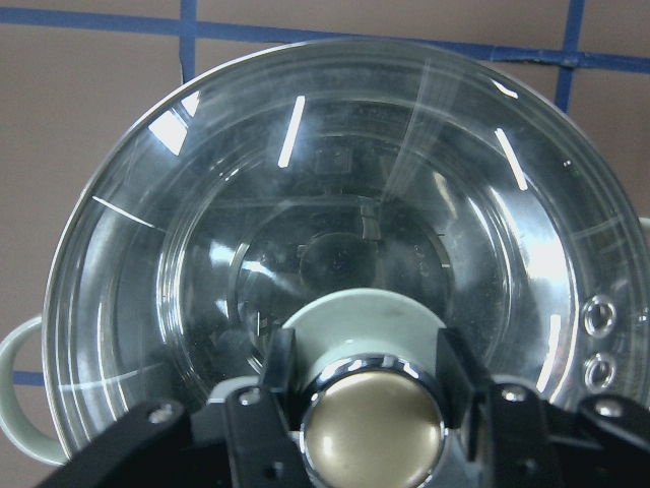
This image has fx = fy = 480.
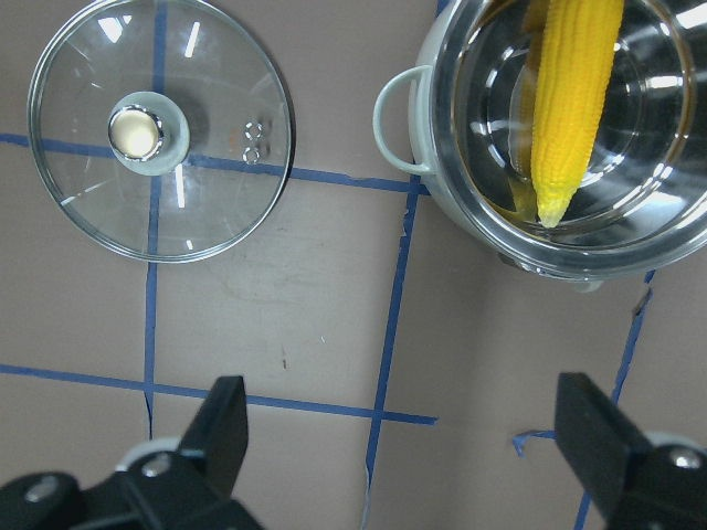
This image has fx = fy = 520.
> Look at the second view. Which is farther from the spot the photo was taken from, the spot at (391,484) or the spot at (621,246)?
spot at (391,484)
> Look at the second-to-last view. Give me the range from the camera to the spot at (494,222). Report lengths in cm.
22.2
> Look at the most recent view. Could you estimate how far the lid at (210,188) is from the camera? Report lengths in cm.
48.2
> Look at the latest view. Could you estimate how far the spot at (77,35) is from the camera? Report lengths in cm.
44.9
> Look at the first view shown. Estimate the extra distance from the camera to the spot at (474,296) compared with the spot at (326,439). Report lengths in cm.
10.6
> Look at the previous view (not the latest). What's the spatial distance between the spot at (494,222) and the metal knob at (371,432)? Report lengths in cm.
12.9
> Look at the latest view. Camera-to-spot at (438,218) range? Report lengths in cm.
48.4
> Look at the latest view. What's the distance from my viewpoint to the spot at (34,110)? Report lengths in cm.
45.3
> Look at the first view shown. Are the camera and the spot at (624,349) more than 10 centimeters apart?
yes
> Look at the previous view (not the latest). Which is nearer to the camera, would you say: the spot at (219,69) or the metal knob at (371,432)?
metal knob at (371,432)
